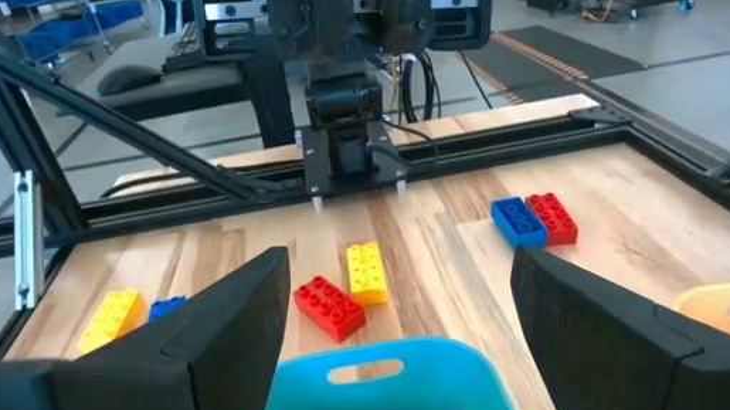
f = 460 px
[request] Which direction, left or right, must x grow across the image so that the blue block at <520, 227> gets a larger x than the red block at <329, 307>?
[reply] right
[request] In normalised coordinates running from -1 at the left edge to +1 at the right edge, is the blue block at <520, 227>'s horizontal coordinate positive or negative?
[reply] positive
